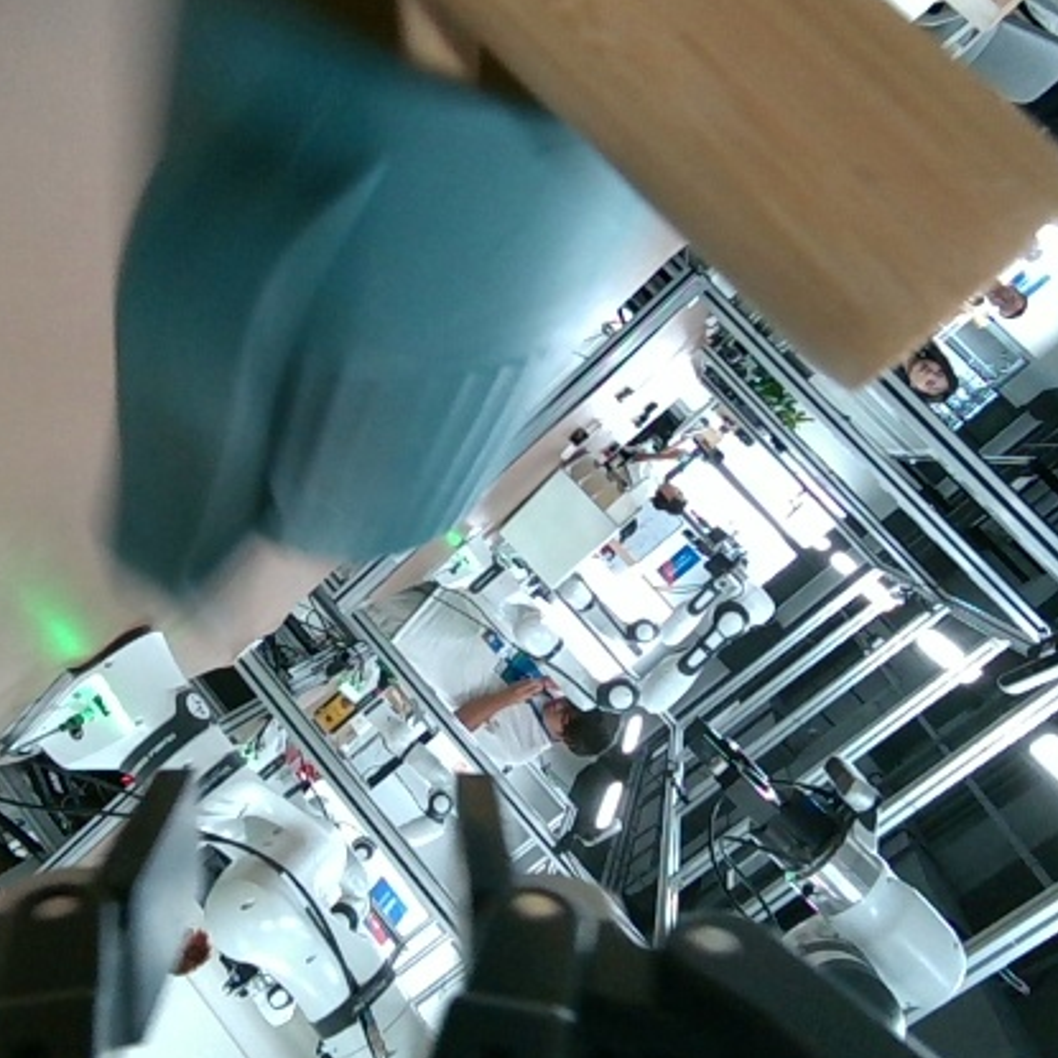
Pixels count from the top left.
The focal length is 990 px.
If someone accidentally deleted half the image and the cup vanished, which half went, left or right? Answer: left
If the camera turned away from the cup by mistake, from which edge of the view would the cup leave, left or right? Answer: left
